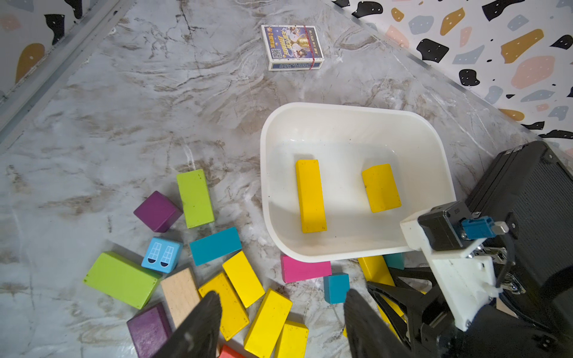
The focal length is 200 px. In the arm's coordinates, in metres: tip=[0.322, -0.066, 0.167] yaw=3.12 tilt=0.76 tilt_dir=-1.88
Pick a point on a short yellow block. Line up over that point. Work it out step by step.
Short yellow block: pixel (241, 275)
Spot straight below the gripper: (252, 267)
Offset right in the picture ≈ -0.011 m
Offset up in the picture ≈ -0.006 m
Picture right, in the arm's axes = (cos(yaw), sin(yaw)) = (cos(3.12), sin(3.12)) = (-1.000, 0.022)
Picture up, in the arm's axes = (-sin(yaw), cos(yaw)) = (-0.022, -1.000)
Move = offset right · picture right + offset up · picture up = -0.011 · (-1.000, 0.022) + (-0.006) · (-0.022, -1.000) = (0.011, 0.006) m
Goal = tip + move = (0.322, -0.066) + (0.011, 0.006) = (0.333, -0.060) m
Length of the move = √(0.011² + 0.006²) = 0.013 m
Already lined up (within 0.02 m)? 0.013 < 0.02, so yes
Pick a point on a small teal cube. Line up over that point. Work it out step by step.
Small teal cube: pixel (162, 256)
Spot straight below the gripper: (252, 267)
Offset right in the picture ≈ -0.090 m
Offset up in the picture ≈ 0.013 m
Picture right, in the arm's axes = (cos(yaw), sin(yaw)) = (cos(3.12), sin(3.12)) = (-1.000, 0.022)
Picture up, in the arm's axes = (-sin(yaw), cos(yaw)) = (-0.022, -1.000)
Move = offset right · picture right + offset up · picture up = -0.090 · (-1.000, 0.022) + 0.013 · (-0.022, -1.000) = (0.090, -0.015) m
Goal = tip + move = (0.322, -0.066) + (0.090, -0.015) = (0.412, -0.081) m
Length of the move = √(0.090² + (-0.015)²) = 0.091 m
Already lined up (within 0.02 m)? 0.091 ≥ 0.02, so no
